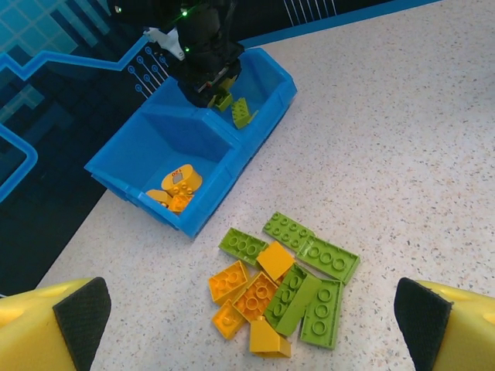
(1) Is the green brick at (327,258) the wrong answer to 'which is more to the left in this image, the green brick at (327,258) or the orange block at (251,303)?'
Solution: Yes
(2) From the viewpoint of someone standing in front of the camera but facing toward the lens, on which side, left or right, does the green brick at (327,258) sit relative to the orange block at (251,303)?
Solution: Left
(3) If this picture were rotated 90 degrees clockwise, which of the green brick at (327,258) or the lime green lego at (320,322) would be further left?
Solution: The lime green lego
(4) If this photo were mirrored horizontally, on which side of the gripper would the lime green lego at (320,322) appear, left or right?
Solution: Left
